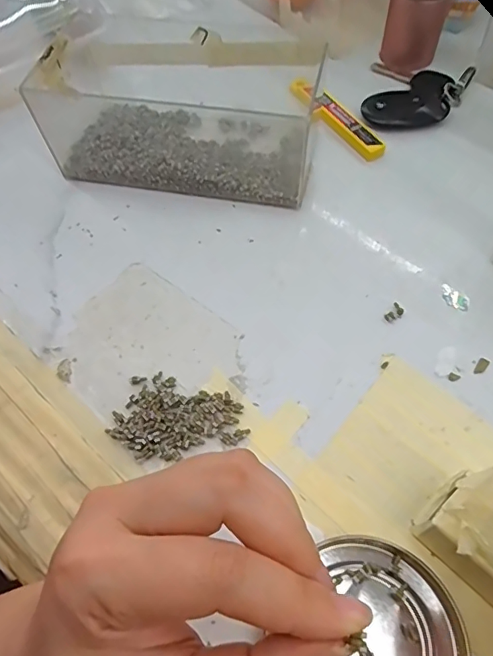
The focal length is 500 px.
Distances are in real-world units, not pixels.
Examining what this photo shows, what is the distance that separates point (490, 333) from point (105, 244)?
0.795ft

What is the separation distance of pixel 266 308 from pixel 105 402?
0.107 meters

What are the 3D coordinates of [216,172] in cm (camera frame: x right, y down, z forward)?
(-2.0, -10.5, 33.3)

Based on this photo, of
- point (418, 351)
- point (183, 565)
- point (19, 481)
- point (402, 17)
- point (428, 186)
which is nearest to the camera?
point (183, 565)

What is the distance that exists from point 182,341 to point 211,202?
0.109 m

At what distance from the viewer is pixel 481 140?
1.176 feet

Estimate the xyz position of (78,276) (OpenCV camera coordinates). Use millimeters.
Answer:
(-107, -33, 316)

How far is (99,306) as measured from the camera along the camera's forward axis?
0.302 m

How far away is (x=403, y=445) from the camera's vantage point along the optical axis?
0.250 m

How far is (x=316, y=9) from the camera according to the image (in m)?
0.405

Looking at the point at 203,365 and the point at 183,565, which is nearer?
the point at 183,565

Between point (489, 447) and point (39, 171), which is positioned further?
point (39, 171)

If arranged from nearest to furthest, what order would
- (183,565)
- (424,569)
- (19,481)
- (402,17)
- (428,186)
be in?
(183,565)
(424,569)
(19,481)
(428,186)
(402,17)

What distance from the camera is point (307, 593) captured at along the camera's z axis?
0.137m

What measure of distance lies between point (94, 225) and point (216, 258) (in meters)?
0.090

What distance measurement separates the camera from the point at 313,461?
0.249 metres

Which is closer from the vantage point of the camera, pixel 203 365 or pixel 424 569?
pixel 424 569

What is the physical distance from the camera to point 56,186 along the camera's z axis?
355 mm

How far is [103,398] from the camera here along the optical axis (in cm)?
27.0

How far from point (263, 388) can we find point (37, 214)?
203mm

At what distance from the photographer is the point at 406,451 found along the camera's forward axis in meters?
0.249

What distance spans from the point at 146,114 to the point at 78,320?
0.176 meters

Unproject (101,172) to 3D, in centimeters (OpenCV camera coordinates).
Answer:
(-10.2, -10.9, 34.8)
